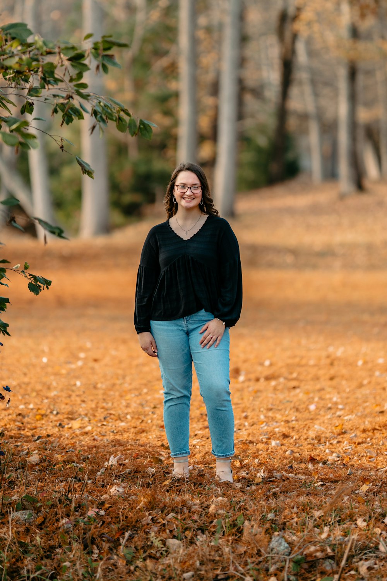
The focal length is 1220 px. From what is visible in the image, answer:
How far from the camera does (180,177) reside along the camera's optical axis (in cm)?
743

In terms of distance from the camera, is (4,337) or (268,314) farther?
(268,314)

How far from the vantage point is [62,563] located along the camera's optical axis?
632cm

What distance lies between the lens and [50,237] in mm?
36406

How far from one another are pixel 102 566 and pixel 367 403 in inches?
232

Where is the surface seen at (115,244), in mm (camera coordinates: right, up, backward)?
(-2202, 1307, -34531)

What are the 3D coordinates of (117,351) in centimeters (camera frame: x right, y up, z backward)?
(-107, -86, -1717)

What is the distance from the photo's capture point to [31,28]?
35.0m

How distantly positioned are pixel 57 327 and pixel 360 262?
521 inches

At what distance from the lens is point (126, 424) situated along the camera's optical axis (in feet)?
35.5

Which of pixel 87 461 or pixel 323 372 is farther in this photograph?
pixel 323 372

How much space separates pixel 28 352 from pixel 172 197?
901 centimetres

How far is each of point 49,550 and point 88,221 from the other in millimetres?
31348

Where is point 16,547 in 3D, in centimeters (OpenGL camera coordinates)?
(-95, -138, -654)

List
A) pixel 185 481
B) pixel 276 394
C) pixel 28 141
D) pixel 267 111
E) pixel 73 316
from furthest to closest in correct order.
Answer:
pixel 267 111 > pixel 73 316 > pixel 276 394 > pixel 185 481 > pixel 28 141

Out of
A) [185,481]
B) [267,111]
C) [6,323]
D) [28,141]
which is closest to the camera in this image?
[28,141]

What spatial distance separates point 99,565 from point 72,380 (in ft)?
25.3

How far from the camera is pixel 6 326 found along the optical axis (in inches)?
260

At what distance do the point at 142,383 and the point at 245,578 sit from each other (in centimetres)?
803

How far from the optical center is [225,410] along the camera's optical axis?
7.40 meters

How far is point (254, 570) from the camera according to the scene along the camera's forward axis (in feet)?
20.2

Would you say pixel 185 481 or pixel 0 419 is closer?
pixel 185 481

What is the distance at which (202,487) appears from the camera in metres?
7.79
